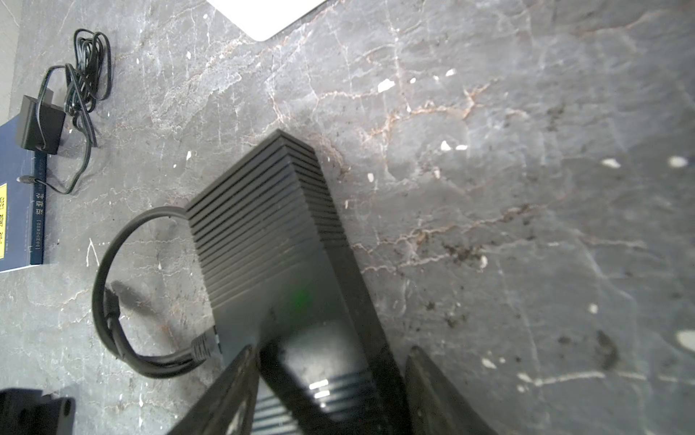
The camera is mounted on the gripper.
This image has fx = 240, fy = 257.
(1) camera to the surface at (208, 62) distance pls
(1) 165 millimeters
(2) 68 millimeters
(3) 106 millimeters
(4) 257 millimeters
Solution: (1) 165 millimeters
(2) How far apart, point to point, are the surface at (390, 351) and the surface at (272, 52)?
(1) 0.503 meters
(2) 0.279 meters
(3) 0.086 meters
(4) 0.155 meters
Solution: (4) 0.155 meters
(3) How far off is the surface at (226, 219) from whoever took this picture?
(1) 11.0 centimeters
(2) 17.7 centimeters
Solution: (1) 11.0 centimeters
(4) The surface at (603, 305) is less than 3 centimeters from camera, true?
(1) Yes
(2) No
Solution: (2) No
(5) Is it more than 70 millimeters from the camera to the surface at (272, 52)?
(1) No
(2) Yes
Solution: (2) Yes
